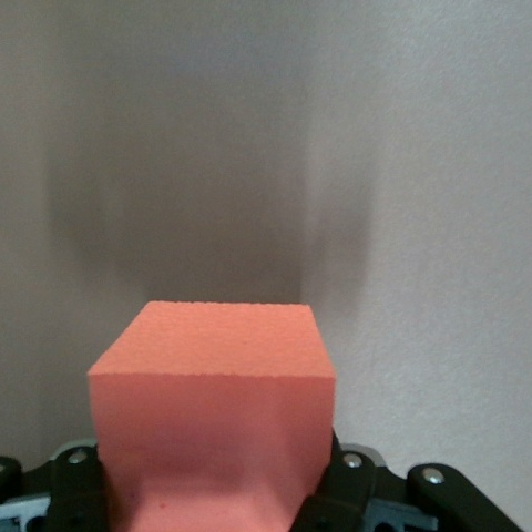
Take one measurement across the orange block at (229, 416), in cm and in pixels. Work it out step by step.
True size ~ 6.0 cm
Endpoints: (93, 416), (331, 416)
Size in pixels = 331 - 93 = 238 px
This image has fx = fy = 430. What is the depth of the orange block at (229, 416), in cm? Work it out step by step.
Distance from the camera = focal length * true size / size in pixels = 430 * 6.0 / 238 = 10.8 cm
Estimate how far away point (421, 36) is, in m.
0.166
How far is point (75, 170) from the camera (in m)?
0.199
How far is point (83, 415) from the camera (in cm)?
21.9
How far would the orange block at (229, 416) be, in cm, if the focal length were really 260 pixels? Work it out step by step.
Distance from the camera = focal length * true size / size in pixels = 260 * 6.0 / 238 = 6.6 cm
